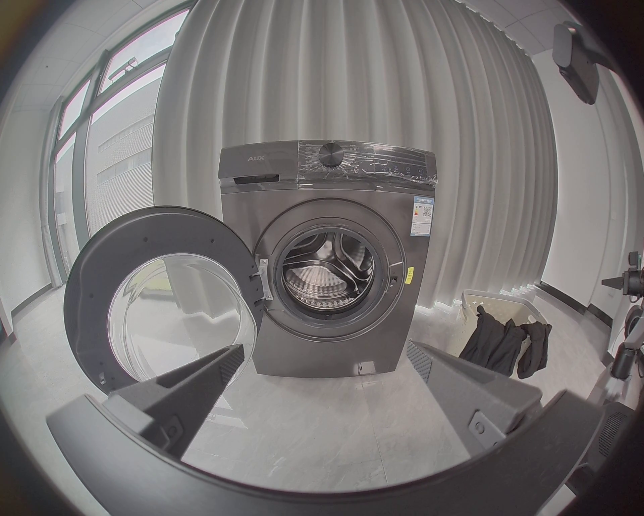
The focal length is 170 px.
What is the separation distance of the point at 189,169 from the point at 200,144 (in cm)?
13.6

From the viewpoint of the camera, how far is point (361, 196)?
41.5 cm

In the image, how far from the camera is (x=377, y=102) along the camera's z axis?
2.209 ft

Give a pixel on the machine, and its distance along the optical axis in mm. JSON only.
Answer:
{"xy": [335, 175], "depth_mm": 392}

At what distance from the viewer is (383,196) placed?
0.414m

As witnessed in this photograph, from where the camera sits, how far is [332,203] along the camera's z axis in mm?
423

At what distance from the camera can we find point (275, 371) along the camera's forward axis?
61.5 centimetres

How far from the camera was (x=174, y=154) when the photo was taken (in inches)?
26.06

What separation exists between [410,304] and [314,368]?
16.91 inches

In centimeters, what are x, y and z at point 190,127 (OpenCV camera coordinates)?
(-66.1, -65.5, 61.2)

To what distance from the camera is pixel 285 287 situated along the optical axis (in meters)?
0.553

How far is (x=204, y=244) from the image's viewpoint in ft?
0.990

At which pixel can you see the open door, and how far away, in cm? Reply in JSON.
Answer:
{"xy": [162, 295], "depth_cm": 112.7}

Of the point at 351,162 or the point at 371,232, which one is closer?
the point at 351,162

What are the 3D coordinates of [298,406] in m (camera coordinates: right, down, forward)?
(-0.084, 0.543, 0.515)

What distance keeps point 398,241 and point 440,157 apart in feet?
2.524

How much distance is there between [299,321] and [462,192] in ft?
3.784

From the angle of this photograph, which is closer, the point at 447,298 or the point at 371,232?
the point at 371,232
